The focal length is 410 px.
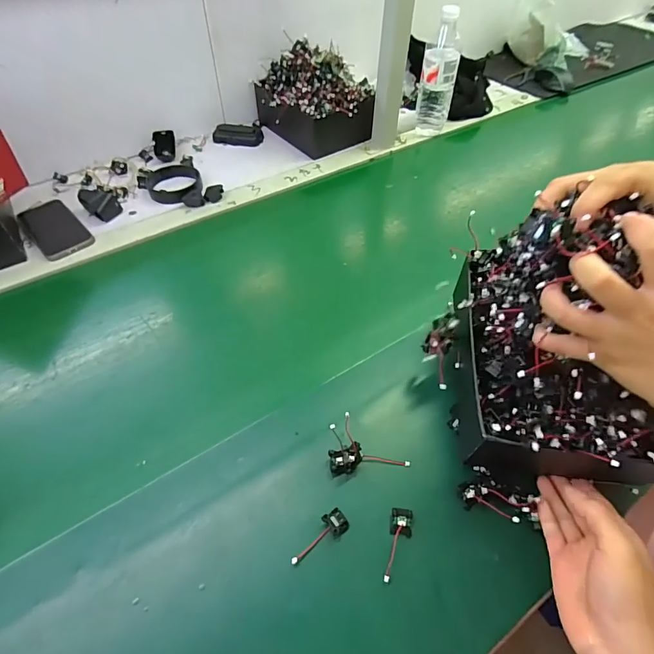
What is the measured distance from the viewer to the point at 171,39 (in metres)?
0.766

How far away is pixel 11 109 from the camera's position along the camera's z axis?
678mm

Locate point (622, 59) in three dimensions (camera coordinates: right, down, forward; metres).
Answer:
(1.091, -0.989, 1.505)

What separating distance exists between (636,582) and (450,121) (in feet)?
3.029

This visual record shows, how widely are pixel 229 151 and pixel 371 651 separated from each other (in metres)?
0.880

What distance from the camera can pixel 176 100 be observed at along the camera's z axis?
2.741 feet

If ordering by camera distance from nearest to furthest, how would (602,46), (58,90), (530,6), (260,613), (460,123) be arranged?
1. (260,613)
2. (58,90)
3. (460,123)
4. (530,6)
5. (602,46)

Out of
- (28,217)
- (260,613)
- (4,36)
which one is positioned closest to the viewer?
(260,613)

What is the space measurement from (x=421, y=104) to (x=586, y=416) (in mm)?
772

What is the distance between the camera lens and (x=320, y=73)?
0.804 metres

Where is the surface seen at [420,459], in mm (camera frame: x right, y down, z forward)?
(102, 146, 447)

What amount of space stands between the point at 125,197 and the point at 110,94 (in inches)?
7.90

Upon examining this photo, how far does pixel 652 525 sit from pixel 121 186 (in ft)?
3.219

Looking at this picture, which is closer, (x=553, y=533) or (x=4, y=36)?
(x=553, y=533)

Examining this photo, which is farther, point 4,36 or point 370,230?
point 370,230

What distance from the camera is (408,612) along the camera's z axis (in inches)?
14.48

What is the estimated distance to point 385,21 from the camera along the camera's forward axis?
72.0cm

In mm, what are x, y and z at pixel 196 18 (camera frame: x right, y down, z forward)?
(-247, -581, 766)

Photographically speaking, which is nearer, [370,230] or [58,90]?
[58,90]

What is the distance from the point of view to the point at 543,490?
0.411 metres

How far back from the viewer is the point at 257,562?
0.396 meters

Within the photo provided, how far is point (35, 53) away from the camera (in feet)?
2.134

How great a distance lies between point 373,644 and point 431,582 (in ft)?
0.244
